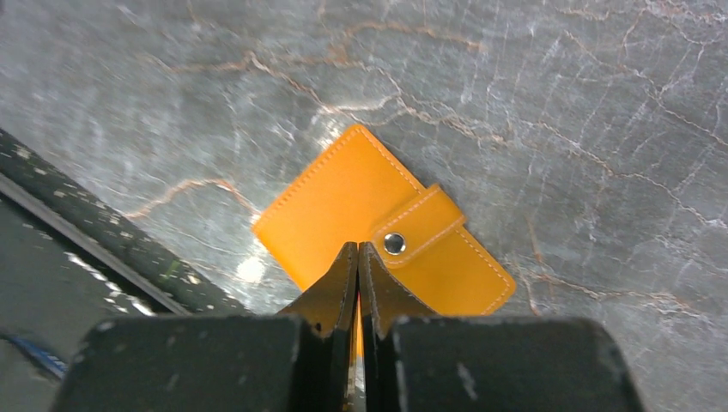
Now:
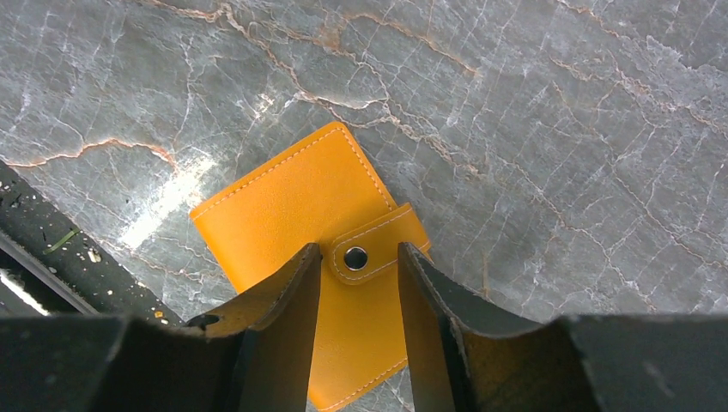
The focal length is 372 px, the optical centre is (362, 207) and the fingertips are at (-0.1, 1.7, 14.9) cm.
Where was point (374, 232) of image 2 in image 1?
[406, 217]
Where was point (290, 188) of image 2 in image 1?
[326, 191]
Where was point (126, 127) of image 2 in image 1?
[196, 170]
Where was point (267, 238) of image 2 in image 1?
[315, 238]
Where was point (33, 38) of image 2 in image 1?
[125, 119]
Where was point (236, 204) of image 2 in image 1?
[284, 214]
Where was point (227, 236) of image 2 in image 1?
[283, 243]
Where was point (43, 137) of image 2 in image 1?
[143, 191]
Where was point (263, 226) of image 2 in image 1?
[309, 227]
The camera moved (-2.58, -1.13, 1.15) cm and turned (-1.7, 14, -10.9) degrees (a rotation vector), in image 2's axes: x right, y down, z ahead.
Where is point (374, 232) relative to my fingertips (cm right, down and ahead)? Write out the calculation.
Match in image 1: (406, 217)
Lens distortion: small
Without the rotation = (406, 217) rotated by (1.7, -14, 10.9) degrees = (314, 205)
Shift in x = 314 − 374 = -60 px
Pixels from centre = 314 − 362 = -48 px
Depth = (focal length × move right − pixels from centre × move ahead) ÷ shift = (372 × (-2.58) − (-48) × 1.15) ÷ (-60) = (-959.76 − (-55.2)) ÷ (-60) = -904.56 ÷ (-60) = 15.1 cm
Right of the camera = (x − centre x) × depth ÷ focal length = (374 − 362) × 15.1 ÷ 372 = 0.5 cm
Down from the camera = (y − centre y) × depth ÷ focal length = (232 − 207) × 15.1 ÷ 372 = 1.0 cm
Offset = (right, down, depth) − fingertips = (0.5, 1.0, 15.1) − (-0.1, 1.7, 14.9) = (0.6, -0.7, 0.2) cm
If I closed now, would that point be between the fingertips? maybe
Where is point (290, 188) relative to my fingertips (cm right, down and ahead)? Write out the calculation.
Match in image 1: (326, 191)
Lens distortion: small
Without the rotation = (326, 191) rotated by (1.7, -14, 10.9) degrees = (236, 163)
Shift in x = 236 − 290 = -54 px
Pixels from centre = 236 − 362 = -126 px
Depth = (focal length × move right − pixels from centre × move ahead) ÷ shift = (372 × (-2.58) − (-126) × 1.15) ÷ (-54) = (-959.76 − (-144.9)) ÷ (-54) = -814.86 ÷ (-54) = 15.1 cm
Right of the camera = (x − centre x) × depth ÷ focal length = (290 − 362) × 15.1 ÷ 372 = -2.9 cm
Down from the camera = (y − centre y) × depth ÷ focal length = (188 − 207) × 15.1 ÷ 372 = -0.8 cm
Offset = (right, down, depth) − fingertips = (-2.9, -0.8, 15.1) − (-0.1, 1.7, 14.9) = (-2.8, -2.5, 0.2) cm
If I closed now, would that point be between the fingertips? no
